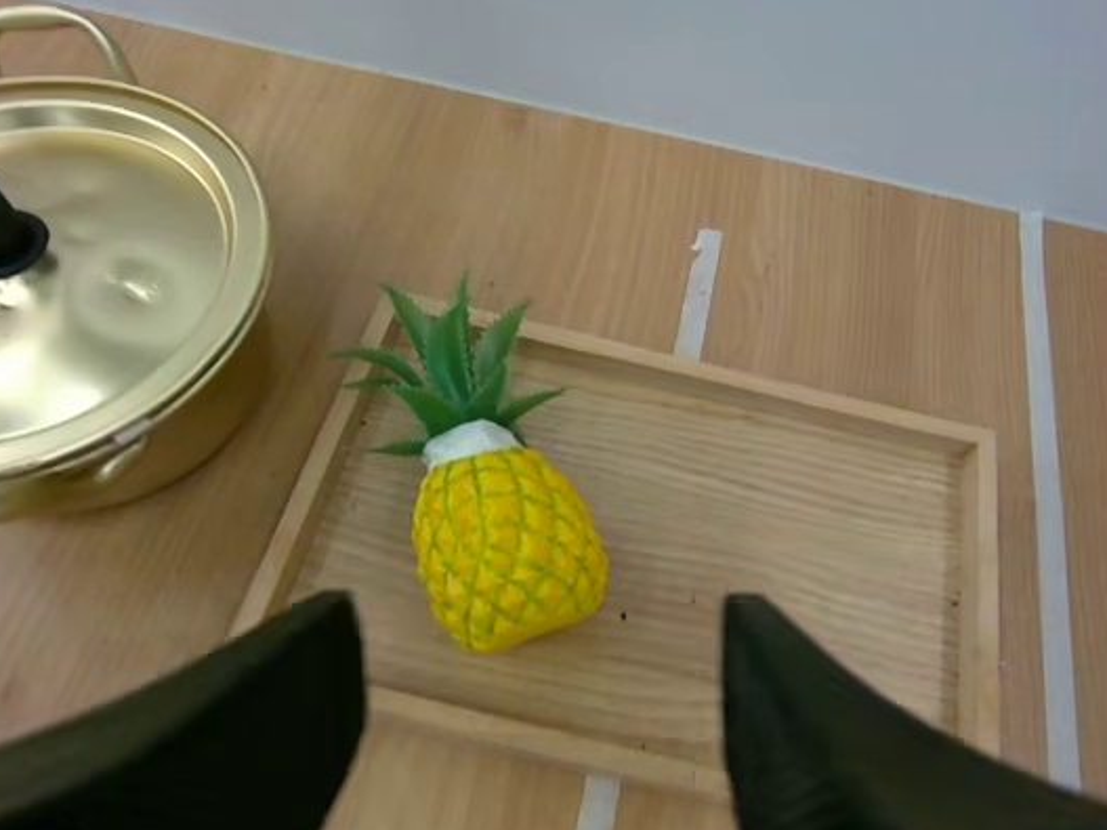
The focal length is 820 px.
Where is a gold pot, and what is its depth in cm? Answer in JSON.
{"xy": [87, 297], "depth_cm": 26.9}
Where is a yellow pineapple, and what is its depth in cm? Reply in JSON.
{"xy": [494, 517], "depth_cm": 25.4}
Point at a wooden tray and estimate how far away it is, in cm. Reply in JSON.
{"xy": [841, 526], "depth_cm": 32.6}
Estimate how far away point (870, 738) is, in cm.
7.7
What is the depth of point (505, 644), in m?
0.26
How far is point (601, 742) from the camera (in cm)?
26.7
